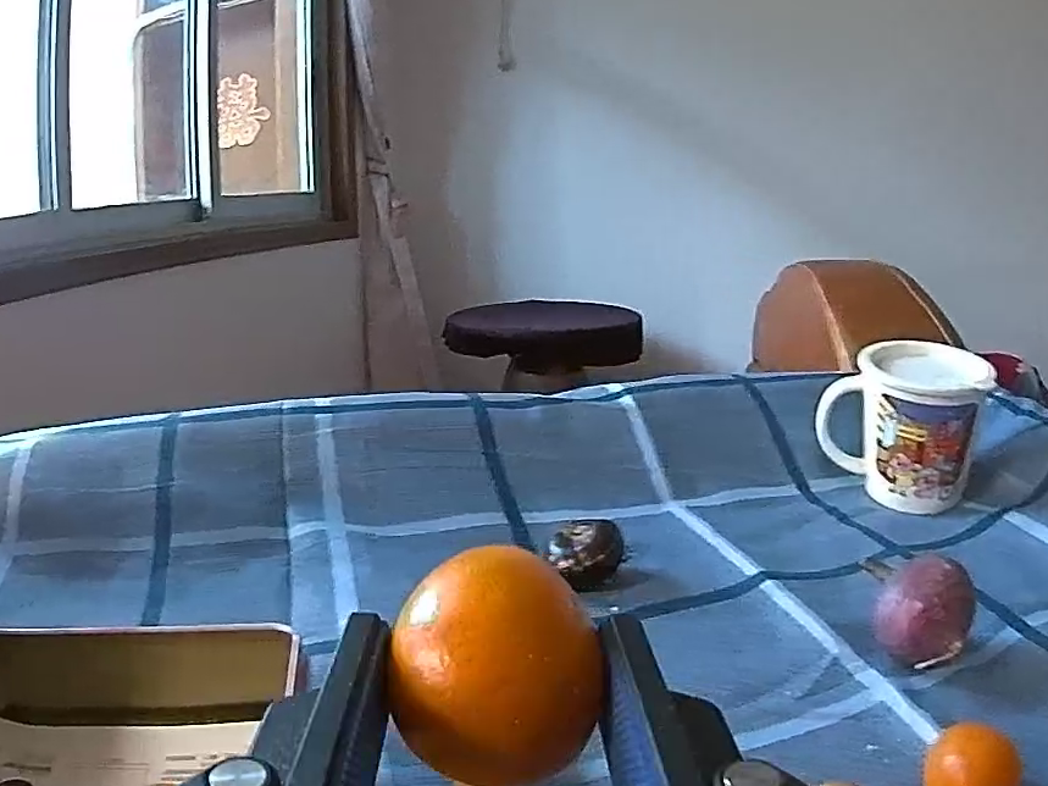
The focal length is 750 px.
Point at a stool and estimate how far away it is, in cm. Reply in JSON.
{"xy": [549, 341], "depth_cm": 216.4}
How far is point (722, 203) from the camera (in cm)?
239.5
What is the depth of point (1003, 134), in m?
1.975
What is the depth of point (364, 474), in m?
0.454
